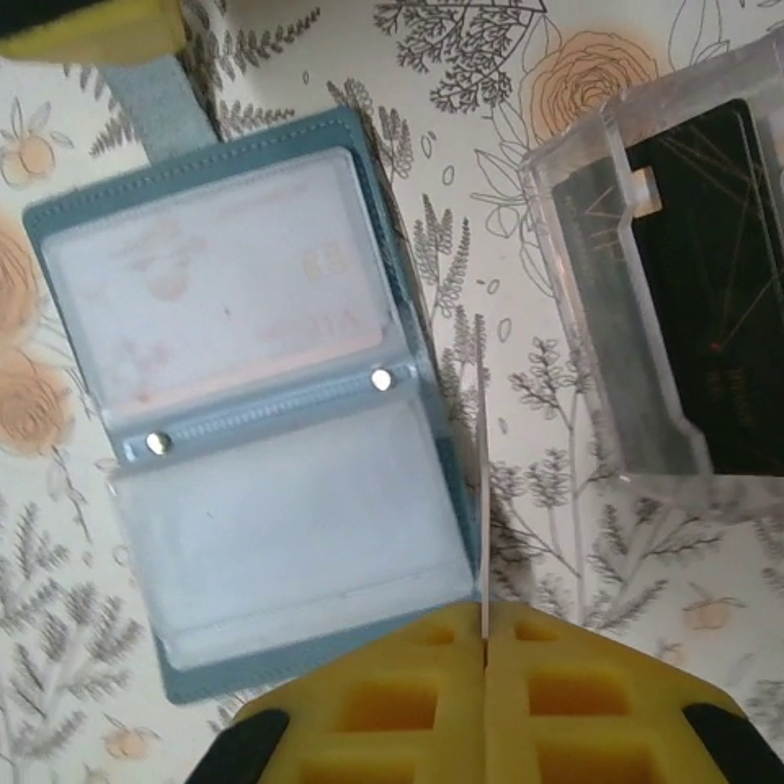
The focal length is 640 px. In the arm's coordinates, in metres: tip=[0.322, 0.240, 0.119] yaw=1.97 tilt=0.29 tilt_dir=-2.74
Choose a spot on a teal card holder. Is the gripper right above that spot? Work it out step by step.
Teal card holder: pixel (232, 285)
Going straight down, the gripper lands at: (478, 456)
Error right in the image ≈ -0.068 m
Error up in the image ≈ 0.054 m
Image right, in the arm's axes = (cos(yaw), sin(yaw)) = (cos(1.97), sin(1.97)) = (-0.389, 0.921)
Image up, in the arm's axes = (-sin(yaw), cos(yaw)) = (-0.921, -0.389)
Move = error right × image right + error up × image up = -0.068 × (-0.389, 0.921) + 0.054 × (-0.921, -0.389) = (-0.023, -0.084) m
New position = tip + move = (0.322, 0.240) + (-0.023, -0.084) = (0.299, 0.156) m
Length of the move = √((-0.023)² + (-0.084)²) = 0.087 m
Lined up (within 0.02 m)? 0.087 ≥ 0.02, so no
